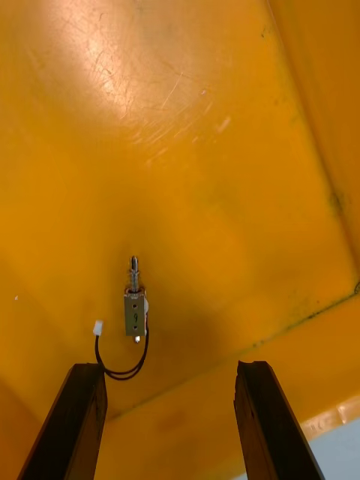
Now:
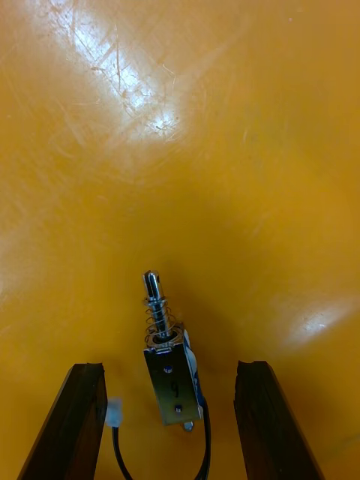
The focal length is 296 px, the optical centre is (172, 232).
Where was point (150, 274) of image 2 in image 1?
[134, 258]
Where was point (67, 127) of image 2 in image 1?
[106, 173]
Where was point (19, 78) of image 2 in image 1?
[86, 143]
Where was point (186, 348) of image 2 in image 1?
[144, 298]
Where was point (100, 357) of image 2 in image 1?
[94, 298]
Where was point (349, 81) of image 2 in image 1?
[251, 182]
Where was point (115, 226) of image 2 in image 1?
[119, 229]
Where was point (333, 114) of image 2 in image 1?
[240, 196]
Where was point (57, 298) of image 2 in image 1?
[77, 261]
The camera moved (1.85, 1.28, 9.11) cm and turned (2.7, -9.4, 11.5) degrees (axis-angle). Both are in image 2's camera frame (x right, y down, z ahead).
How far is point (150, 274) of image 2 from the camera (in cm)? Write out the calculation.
Match in image 1: (134, 258)
Lens distortion: small
Without the rotation = (134, 258) rotated by (-2.7, 9.4, -11.5) degrees = (190, 274)
Shift in x = 190 - 150 = 40 px
Pixels from centre = 190 - 172 = 18 px
Depth = (focal length × move right - pixels from centre × move ahead) / shift = (296 × 1.85 - 18 × 9.11) / 40 = (547.6 - 163.98) / 40 = 383.62 / 40 = 9.6 cm
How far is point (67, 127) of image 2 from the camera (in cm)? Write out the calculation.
Match in image 1: (106, 173)
Lens distortion: small
Without the rotation = (106, 173) rotated by (-2.7, 9.4, -11.5) degrees = (147, 198)
Shift in x = 147 - 67 = 80 px
Pixels from centre = 147 - 172 = -25 px
Depth = (focal length × move right - pixels from centre × move ahead) / shift = (296 × 1.85 - (-25) × 9.11) / 80 = (547.6 - (-227.75)) / 80 = 775.35 / 80 = 9.7 cm
